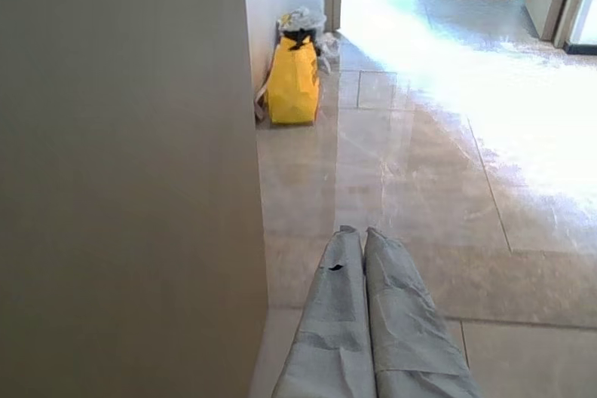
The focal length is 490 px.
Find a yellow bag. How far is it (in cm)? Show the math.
Pixel: (292, 82)
Edges: (268, 80), (319, 80)
Span in the image = 319 - 268 = 51 px
Actual span ~ 18.4 cm
Depth = focal length * actual span / span in the image = 490 * 18.4 / 51 = 176.8 cm
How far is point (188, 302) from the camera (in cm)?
52.9
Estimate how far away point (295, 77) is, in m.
1.640
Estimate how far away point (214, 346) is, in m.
0.645
